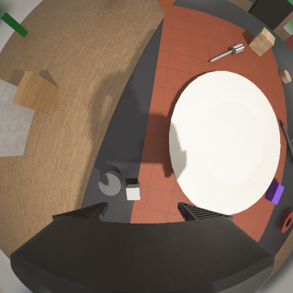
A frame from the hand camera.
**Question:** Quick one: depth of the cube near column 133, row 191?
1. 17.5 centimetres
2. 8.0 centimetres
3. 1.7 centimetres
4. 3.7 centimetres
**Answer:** 1.

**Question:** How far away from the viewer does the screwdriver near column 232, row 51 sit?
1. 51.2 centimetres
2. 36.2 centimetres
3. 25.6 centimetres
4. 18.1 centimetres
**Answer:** 4.

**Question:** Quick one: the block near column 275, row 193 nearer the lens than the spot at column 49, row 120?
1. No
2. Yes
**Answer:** 2.

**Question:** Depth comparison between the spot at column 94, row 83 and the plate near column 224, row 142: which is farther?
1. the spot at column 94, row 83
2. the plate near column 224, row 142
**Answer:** 1.

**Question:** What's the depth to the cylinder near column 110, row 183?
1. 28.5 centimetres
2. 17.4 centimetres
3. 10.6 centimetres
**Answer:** 2.

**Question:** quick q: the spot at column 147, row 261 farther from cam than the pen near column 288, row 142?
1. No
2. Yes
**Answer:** 1.

